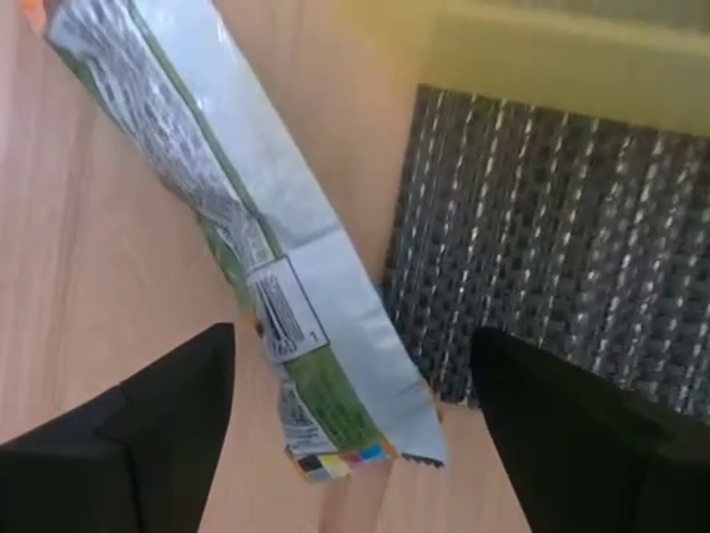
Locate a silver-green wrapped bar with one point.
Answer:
(238, 208)

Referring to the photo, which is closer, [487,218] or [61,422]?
[61,422]

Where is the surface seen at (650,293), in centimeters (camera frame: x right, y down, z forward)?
(7.1, 0.7, 12.1)

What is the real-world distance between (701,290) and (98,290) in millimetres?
155

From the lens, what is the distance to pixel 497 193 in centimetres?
12.0

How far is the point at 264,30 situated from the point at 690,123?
10.1cm

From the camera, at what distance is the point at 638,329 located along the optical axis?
12.2 centimetres

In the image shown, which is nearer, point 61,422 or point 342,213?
point 61,422

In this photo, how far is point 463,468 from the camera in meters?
0.129

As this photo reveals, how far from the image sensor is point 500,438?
100mm

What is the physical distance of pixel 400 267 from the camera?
12.4 centimetres

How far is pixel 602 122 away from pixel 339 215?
66 mm

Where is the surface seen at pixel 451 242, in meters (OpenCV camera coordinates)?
(0.024, -0.006, 0.122)

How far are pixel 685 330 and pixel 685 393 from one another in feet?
0.051

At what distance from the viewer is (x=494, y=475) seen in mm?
129

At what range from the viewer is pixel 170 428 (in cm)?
6.5

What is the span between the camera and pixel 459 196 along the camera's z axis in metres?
0.121
